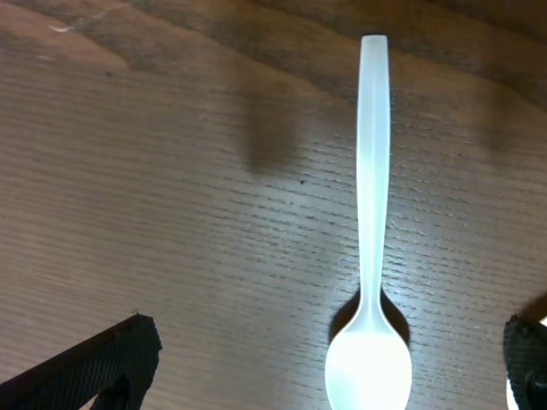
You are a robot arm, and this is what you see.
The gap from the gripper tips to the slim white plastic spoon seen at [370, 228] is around 0.057 meters.
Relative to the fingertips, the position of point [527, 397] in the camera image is lower.
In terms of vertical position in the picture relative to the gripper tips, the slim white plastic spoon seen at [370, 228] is further up.
